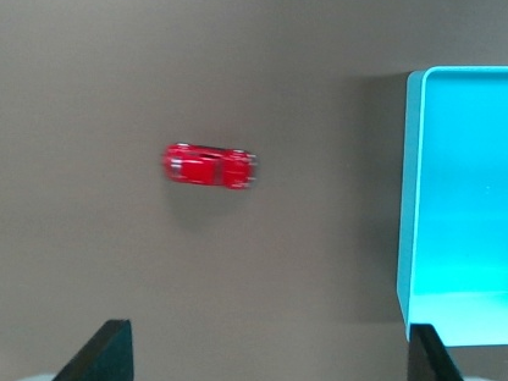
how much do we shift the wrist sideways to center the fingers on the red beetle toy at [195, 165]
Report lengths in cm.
11.3 cm to the left.
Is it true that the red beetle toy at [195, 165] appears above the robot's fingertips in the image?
Yes.
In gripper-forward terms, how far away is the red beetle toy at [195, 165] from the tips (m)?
~0.389 m.
